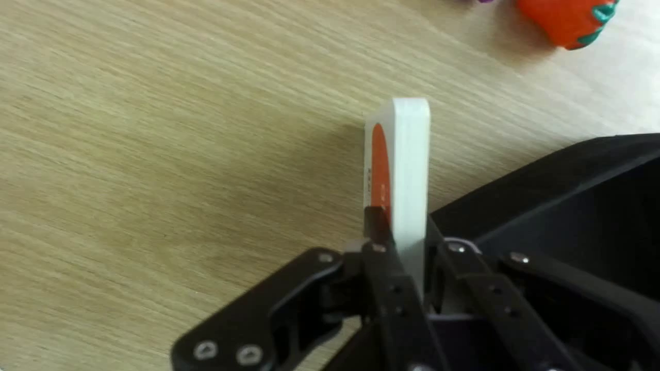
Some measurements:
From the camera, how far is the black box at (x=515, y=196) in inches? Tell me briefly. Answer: Roughly 8.2 inches from the viewpoint.
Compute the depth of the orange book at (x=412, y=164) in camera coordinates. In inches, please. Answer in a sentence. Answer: I'd say 5.4 inches.
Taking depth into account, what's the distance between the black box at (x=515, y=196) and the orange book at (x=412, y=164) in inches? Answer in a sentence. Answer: I get 4.0 inches.
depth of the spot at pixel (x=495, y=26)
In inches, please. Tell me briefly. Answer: 9.4 inches or so.
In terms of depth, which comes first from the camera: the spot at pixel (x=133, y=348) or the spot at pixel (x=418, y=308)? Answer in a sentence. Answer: The closer one is the spot at pixel (x=418, y=308).
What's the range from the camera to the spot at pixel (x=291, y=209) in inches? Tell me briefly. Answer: 9.2 inches.
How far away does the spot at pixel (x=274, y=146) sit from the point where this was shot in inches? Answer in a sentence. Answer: Its depth is about 9.0 inches.
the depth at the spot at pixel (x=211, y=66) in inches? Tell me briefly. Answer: Somewhere near 8.7 inches.
